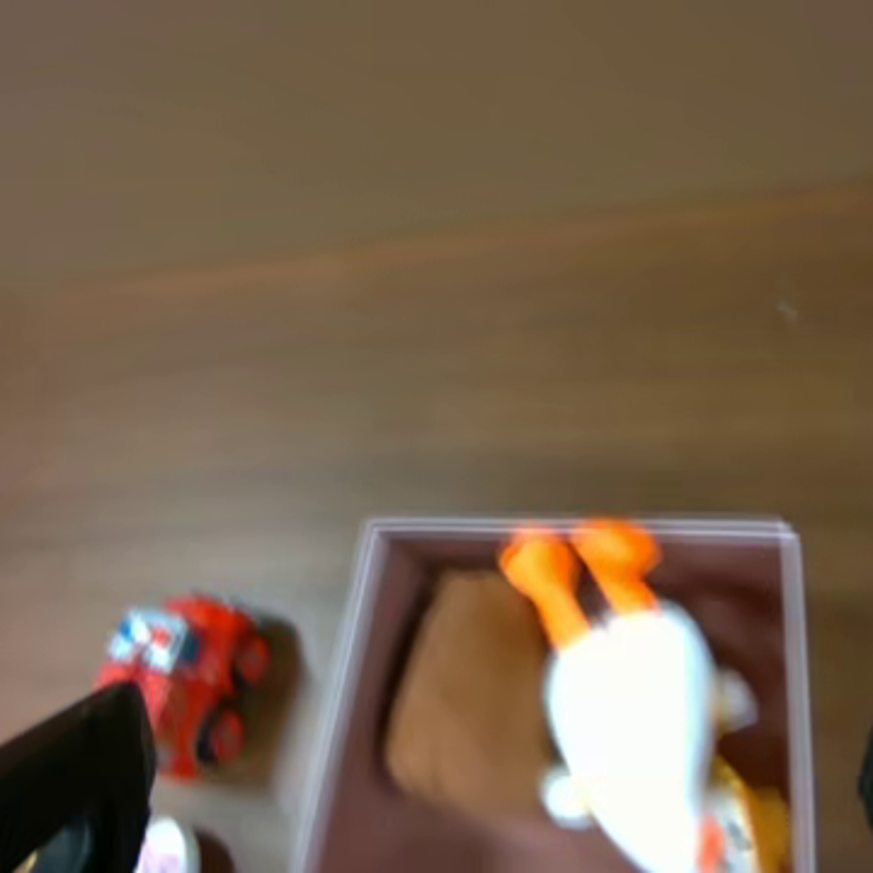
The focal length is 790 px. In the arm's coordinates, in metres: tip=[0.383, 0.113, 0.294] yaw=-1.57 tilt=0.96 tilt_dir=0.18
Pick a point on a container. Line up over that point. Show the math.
Container: at (731, 571)
Where the gripper would land: (686, 829)
Offset right in the image ≈ 0.030 m
Offset up in the image ≈ 0.104 m
Image right, in the arm's axes = (cos(yaw), sin(yaw)) = (cos(-1.57), sin(-1.57)) = (0.001, -1.000)
Image up, in the arm's axes = (-sin(yaw), cos(yaw)) = (1.000, 0.001)
Move = offset right × image right + offset up × image up = 0.030 × (0.001, -1.000) + 0.104 × (1.000, 0.001) = (0.104, -0.030) m
Goal = tip + move = (0.383, 0.113) + (0.104, -0.030) = (0.487, 0.083) m
Length of the move = √(0.104² + (-0.030)²) = 0.108 m
Lined up already (within 0.02 m)? 0.108 ≥ 0.02, so no
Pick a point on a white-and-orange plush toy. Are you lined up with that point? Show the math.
White-and-orange plush toy: at (643, 702)
Where the gripper would land: (686, 829)
Offset right in the image ≈ -0.011 m
Offset up in the image ≈ 0.046 m
Image right, in the arm's axes = (cos(yaw), sin(yaw)) = (cos(-1.57), sin(-1.57)) = (0.001, -1.000)
Image up, in the arm's axes = (-sin(yaw), cos(yaw)) = (1.000, 0.001)
Move = offset right × image right + offset up × image up = -0.011 × (0.001, -1.000) + 0.046 × (1.000, 0.001) = (0.046, 0.011) m
Goal = tip + move = (0.383, 0.113) + (0.046, 0.011) = (0.429, 0.124) m
Length of the move = √(0.046² + 0.011²) = 0.047 m
Lined up (within 0.02 m)? 0.047 ≥ 0.02, so no
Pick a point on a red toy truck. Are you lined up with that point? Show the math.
Red toy truck: at (185, 646)
Where the gripper would land: (686, 829)
Offset right in the image ≈ -0.246 m
Offset up in the image ≈ 0.086 m
Image right, in the arm's axes = (cos(yaw), sin(yaw)) = (cos(-1.57), sin(-1.57)) = (0.001, -1.000)
Image up, in the arm's axes = (-sin(yaw), cos(yaw)) = (1.000, 0.001)
Move = offset right × image right + offset up × image up = -0.246 × (0.001, -1.000) + 0.086 × (1.000, 0.001) = (0.086, 0.246) m
Goal = tip + move = (0.383, 0.113) + (0.086, 0.246) = (0.469, 0.359) m
Length of the move = √(0.086² + 0.246²) = 0.261 m
Lined up (within 0.02 m)? 0.261 ≥ 0.02, so no
